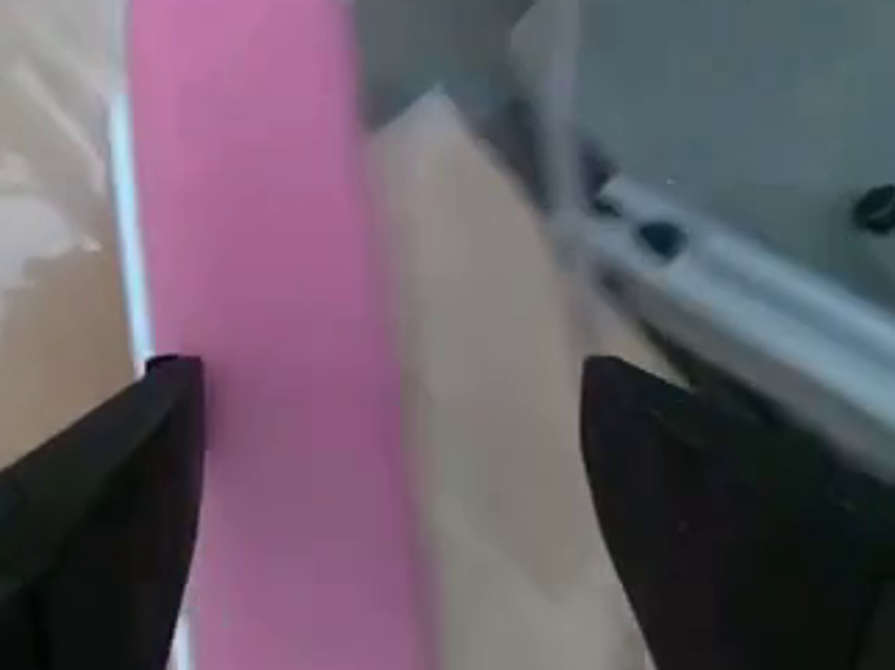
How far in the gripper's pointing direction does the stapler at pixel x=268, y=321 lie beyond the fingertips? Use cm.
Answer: 0.9 cm
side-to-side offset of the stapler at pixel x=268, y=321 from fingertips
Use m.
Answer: Left by 0.017 m
